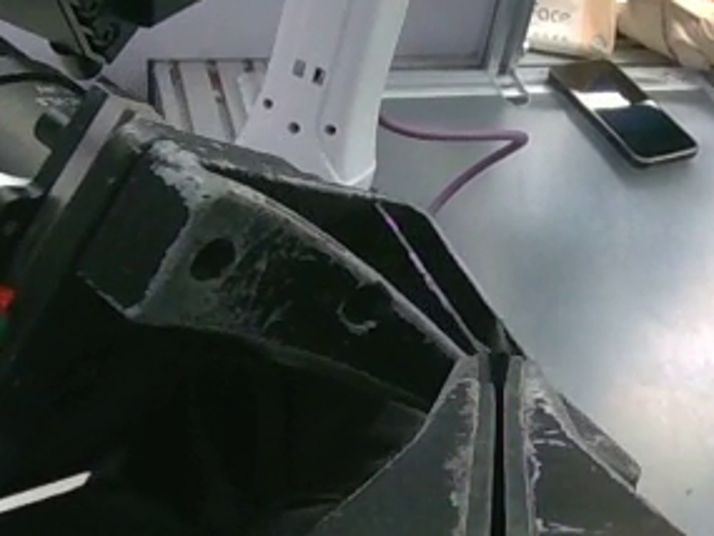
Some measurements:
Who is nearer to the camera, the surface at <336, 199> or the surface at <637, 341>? The surface at <336, 199>.
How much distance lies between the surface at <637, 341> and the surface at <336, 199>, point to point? 53.5 cm.
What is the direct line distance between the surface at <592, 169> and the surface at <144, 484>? 69.0 cm.
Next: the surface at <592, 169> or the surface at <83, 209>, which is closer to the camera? The surface at <83, 209>.
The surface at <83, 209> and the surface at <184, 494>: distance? 5.5 cm.
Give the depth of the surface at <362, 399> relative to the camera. 17.1 cm.
